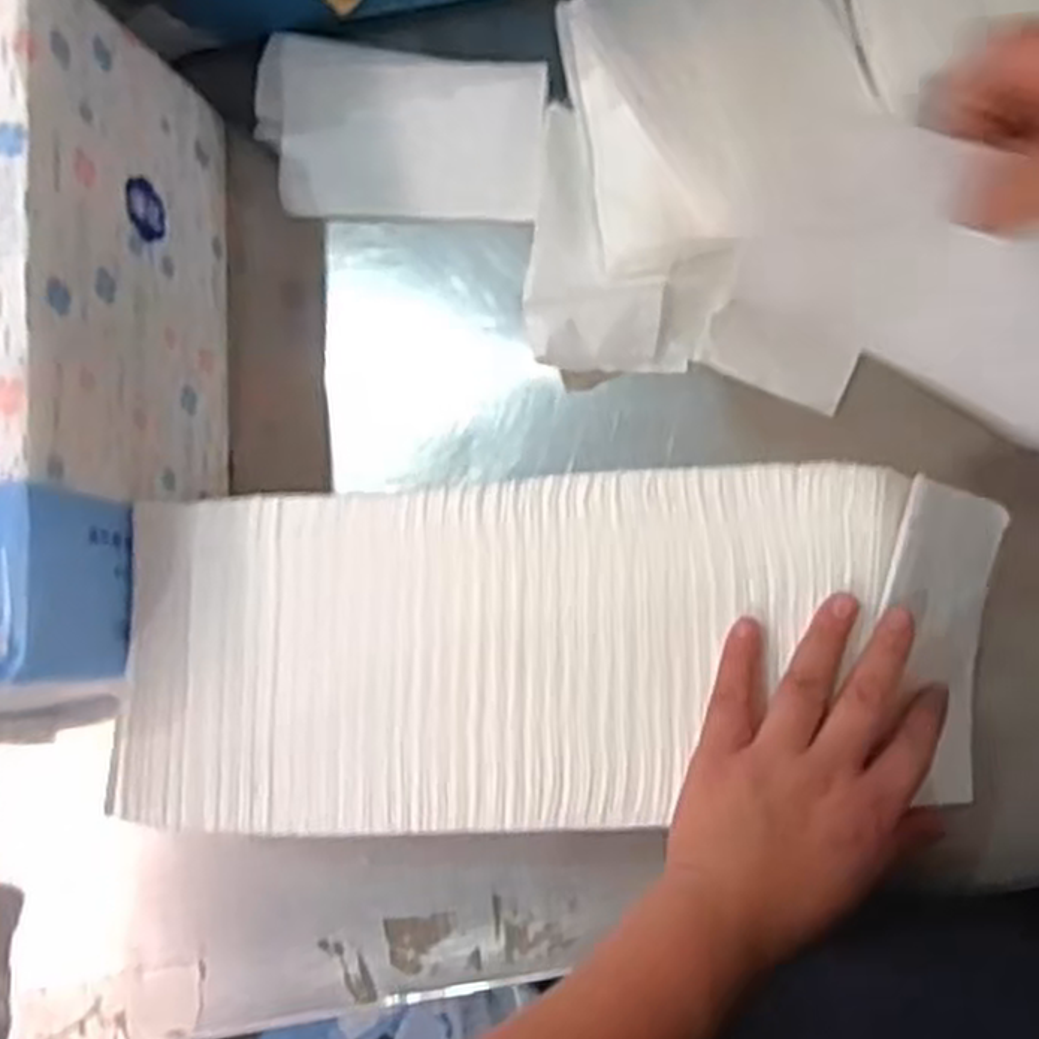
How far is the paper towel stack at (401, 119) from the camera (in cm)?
61.5
